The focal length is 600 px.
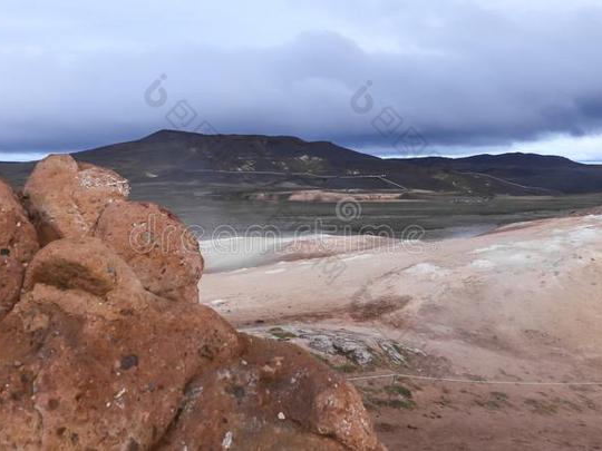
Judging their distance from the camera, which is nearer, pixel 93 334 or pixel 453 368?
pixel 93 334

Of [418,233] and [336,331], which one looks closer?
[336,331]

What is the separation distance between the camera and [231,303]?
18.0 metres

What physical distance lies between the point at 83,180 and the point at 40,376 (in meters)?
2.73

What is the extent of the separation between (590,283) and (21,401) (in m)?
17.6

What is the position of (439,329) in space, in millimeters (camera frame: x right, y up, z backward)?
(3675, -2747, -16002)

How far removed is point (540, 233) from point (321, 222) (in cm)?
3287

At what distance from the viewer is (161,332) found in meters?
5.61

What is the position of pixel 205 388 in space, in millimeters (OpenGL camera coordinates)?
(-860, -1468, -5419)

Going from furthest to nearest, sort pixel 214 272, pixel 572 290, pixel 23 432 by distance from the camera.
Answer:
pixel 214 272, pixel 572 290, pixel 23 432

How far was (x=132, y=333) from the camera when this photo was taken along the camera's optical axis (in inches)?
216

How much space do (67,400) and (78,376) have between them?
0.66 feet

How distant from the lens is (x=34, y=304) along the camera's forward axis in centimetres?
546

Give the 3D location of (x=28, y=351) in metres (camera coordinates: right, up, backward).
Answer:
(-2.34, -1.08, -5.15)

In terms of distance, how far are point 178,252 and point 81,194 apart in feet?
4.44

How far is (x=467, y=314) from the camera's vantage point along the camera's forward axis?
16984 mm

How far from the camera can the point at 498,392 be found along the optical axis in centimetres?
1233

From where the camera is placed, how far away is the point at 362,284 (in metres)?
19.8

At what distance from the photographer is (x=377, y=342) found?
13429mm

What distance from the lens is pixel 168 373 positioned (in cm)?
539

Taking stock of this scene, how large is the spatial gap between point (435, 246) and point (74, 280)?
22478 millimetres

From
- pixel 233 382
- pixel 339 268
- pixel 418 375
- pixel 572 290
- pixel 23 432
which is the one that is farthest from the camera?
pixel 339 268

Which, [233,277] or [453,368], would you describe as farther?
[233,277]
